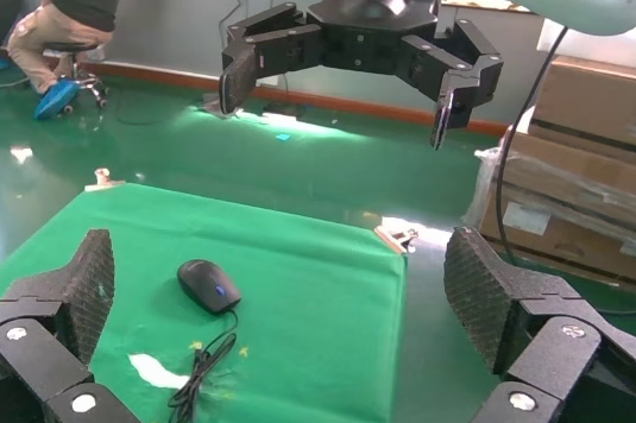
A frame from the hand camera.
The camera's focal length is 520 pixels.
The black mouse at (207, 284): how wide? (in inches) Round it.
~2 inches
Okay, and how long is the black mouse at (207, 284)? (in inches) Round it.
~4 inches
